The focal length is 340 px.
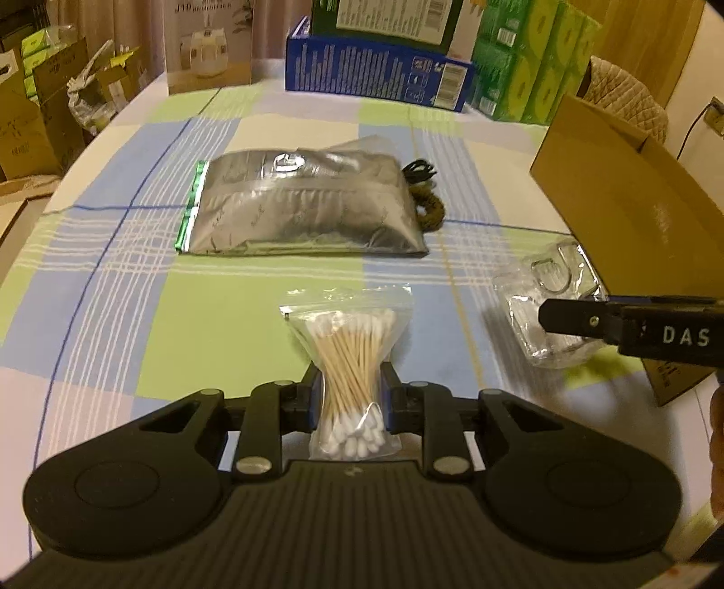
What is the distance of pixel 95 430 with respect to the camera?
0.146m

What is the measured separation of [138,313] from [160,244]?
6.6 cm

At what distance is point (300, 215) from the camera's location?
23.7 centimetres

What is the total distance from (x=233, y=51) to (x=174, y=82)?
0.334ft

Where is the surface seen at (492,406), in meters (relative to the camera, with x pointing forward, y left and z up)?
(0.084, -0.039, -0.033)

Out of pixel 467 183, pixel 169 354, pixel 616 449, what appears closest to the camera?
pixel 616 449

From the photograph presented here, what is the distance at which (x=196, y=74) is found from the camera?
394mm

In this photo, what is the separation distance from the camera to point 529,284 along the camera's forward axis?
197 millimetres

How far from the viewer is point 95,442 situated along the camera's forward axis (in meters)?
0.053

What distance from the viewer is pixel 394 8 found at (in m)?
0.339

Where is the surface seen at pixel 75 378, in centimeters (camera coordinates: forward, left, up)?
(16.1, 18.3, -6.0)

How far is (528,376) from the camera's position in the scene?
0.699 feet

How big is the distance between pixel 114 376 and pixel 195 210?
14.4 cm

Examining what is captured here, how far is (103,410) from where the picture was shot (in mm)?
155

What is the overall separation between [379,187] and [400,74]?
0.301 metres

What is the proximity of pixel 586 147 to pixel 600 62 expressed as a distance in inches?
19.65

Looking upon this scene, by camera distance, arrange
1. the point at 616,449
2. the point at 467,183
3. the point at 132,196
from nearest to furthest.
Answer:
1. the point at 616,449
2. the point at 132,196
3. the point at 467,183

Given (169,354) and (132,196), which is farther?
(132,196)

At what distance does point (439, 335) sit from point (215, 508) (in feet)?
0.653

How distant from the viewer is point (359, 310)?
177mm

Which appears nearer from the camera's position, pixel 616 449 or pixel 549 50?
pixel 616 449

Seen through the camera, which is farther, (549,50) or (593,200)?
(549,50)

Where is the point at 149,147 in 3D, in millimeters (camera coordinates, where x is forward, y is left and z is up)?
(318, 237, 163)
